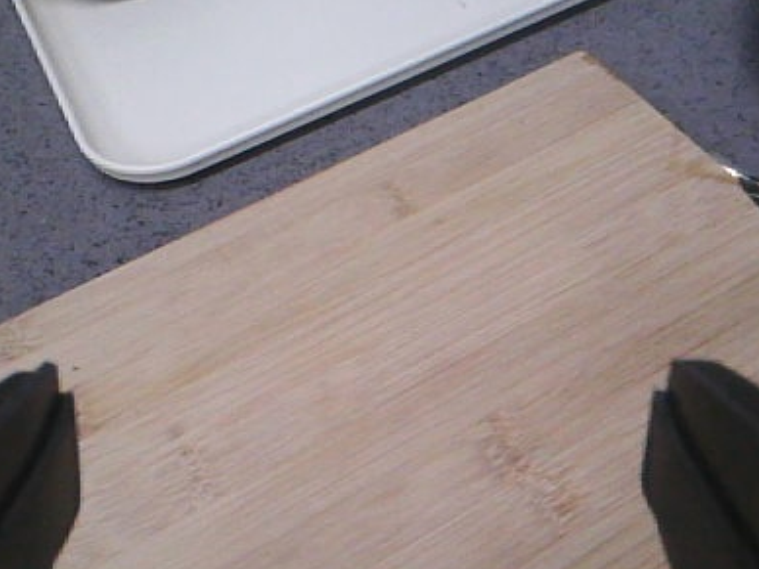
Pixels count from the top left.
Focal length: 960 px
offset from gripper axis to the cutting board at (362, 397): right: 0.4 cm / down: 7.7 cm
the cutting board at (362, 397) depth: 27.7 cm
